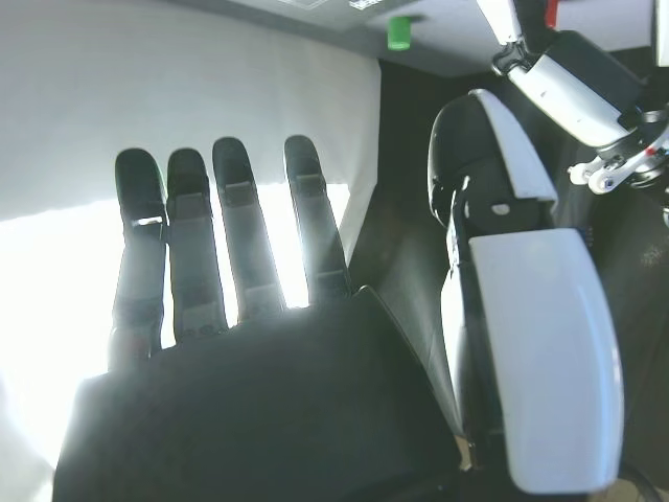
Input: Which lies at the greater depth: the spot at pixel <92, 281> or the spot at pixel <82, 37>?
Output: spot at pixel <92, 281>
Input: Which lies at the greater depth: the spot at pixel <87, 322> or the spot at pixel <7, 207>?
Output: spot at pixel <87, 322>
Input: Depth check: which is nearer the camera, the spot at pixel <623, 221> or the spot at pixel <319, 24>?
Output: spot at pixel <319, 24>
